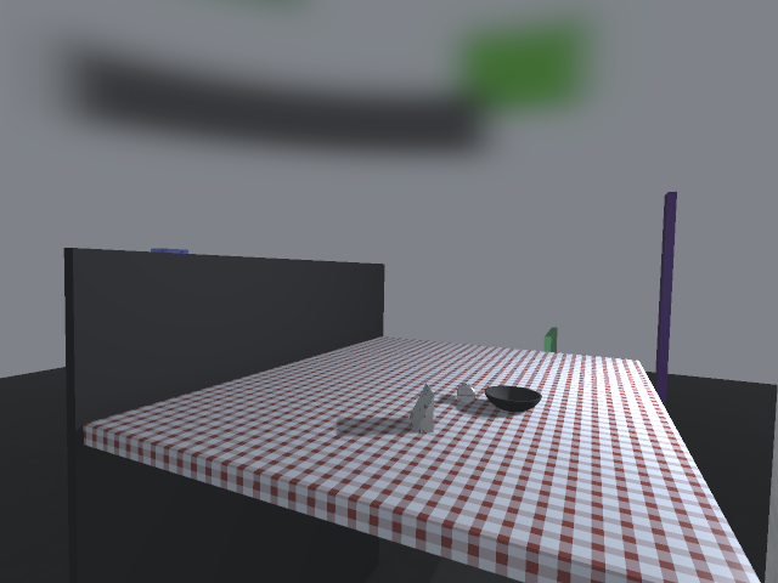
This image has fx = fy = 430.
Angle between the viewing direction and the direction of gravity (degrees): 87
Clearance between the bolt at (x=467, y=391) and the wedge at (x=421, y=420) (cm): 9
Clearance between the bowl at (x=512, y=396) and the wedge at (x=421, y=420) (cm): 11
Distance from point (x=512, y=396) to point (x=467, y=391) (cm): 8
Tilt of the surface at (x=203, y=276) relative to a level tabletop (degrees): 90
